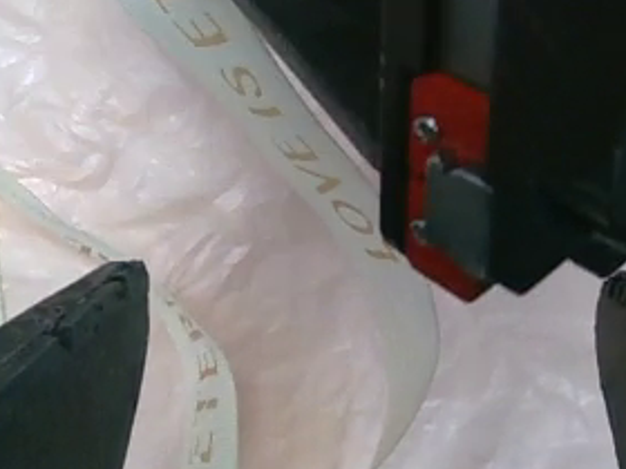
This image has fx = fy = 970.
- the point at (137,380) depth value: 15 centimeters
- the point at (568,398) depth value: 23 centimeters
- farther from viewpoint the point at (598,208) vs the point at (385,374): The point at (385,374)
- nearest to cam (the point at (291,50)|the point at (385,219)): The point at (385,219)
